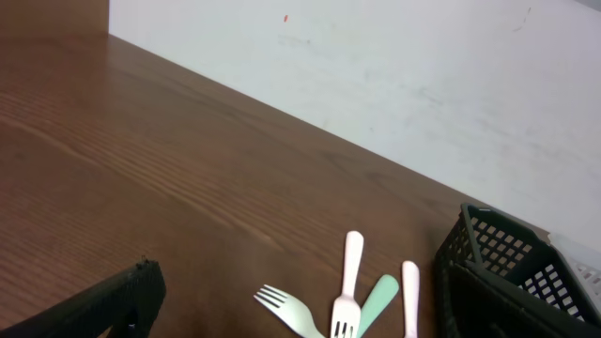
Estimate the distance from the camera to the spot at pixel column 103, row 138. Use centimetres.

37.3

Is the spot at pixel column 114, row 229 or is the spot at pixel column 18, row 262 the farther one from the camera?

spot at pixel column 114, row 229

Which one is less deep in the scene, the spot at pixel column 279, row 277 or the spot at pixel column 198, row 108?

spot at pixel column 279, row 277

